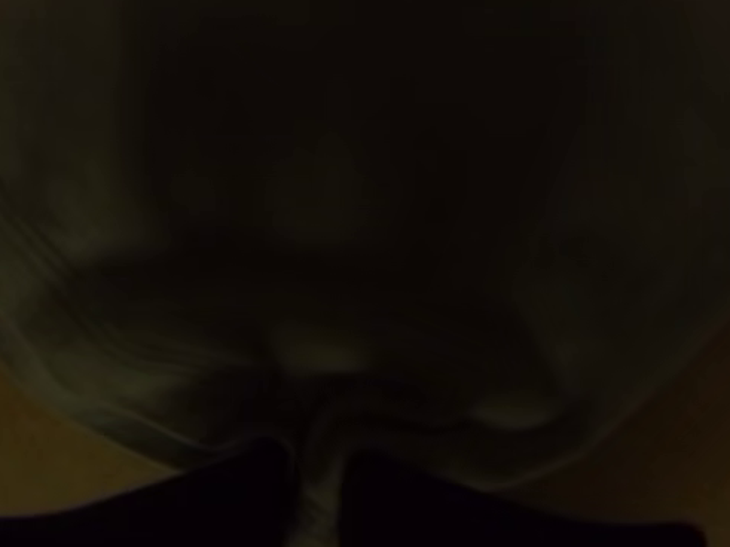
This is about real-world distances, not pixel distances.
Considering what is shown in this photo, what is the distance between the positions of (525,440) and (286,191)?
2.98 inches

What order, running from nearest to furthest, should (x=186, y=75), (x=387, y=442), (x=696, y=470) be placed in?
(x=186, y=75) → (x=387, y=442) → (x=696, y=470)

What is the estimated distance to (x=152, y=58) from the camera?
3.17 inches

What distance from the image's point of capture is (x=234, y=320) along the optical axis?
0.307ft

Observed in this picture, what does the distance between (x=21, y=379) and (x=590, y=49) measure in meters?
0.14

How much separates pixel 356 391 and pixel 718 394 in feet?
0.37

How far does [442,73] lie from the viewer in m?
0.09

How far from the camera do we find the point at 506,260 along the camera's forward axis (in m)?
0.10

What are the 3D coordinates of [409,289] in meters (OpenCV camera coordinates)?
(0.008, 0.003, 0.098)

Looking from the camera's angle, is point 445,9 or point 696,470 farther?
point 696,470

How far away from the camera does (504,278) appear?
99 millimetres

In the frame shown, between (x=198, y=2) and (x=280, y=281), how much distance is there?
5.4cm

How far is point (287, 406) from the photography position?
99mm

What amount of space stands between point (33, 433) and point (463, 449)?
10.3cm

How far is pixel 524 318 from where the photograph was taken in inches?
4.00

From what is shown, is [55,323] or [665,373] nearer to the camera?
[55,323]

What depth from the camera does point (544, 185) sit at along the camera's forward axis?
96 mm

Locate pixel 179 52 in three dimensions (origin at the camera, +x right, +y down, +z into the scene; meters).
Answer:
(-0.032, -0.040, 0.081)

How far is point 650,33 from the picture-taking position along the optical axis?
0.09 m

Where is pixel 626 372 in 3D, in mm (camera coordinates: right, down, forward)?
(62, 22, 109)

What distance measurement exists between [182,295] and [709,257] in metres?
0.12

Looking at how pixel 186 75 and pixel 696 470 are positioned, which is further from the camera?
pixel 696 470

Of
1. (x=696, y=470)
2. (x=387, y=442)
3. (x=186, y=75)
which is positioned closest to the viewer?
(x=186, y=75)
